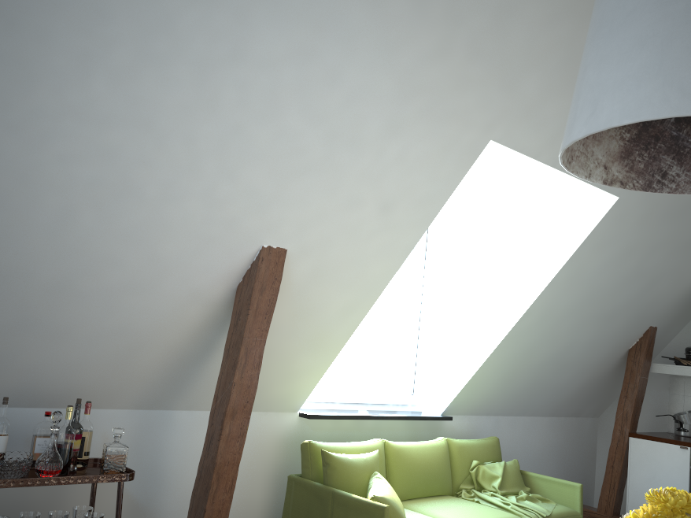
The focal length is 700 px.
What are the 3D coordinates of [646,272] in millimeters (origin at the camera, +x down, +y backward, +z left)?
(110, -5552, -2414)

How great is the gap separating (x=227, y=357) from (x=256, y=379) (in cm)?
19

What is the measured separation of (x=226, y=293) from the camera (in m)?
3.60

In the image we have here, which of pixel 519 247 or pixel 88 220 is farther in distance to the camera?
pixel 519 247

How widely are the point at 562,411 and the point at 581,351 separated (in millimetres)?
917

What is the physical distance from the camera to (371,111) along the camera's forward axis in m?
3.25

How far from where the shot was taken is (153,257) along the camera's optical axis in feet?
10.6

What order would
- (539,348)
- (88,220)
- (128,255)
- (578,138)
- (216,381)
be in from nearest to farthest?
(578,138)
(88,220)
(128,255)
(216,381)
(539,348)

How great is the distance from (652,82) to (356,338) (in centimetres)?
2550

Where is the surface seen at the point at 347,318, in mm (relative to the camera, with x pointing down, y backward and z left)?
(355, -4184, -12)

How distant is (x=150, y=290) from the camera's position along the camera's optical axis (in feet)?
11.0

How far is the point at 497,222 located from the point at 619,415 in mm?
2347

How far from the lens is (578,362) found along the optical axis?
19.9 feet

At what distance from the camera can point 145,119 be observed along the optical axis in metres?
2.77

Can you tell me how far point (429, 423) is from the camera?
17.8ft

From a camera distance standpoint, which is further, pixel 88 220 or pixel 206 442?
pixel 206 442

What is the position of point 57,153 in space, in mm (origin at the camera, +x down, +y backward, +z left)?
(-405, -2704, 1110)

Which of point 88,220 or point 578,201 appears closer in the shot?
point 88,220

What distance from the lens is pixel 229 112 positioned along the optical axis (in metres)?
2.92

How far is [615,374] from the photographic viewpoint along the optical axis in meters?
6.59

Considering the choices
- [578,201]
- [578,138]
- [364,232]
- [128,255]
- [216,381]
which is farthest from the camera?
[578,201]

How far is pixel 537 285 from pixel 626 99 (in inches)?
143

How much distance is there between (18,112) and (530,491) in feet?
14.5
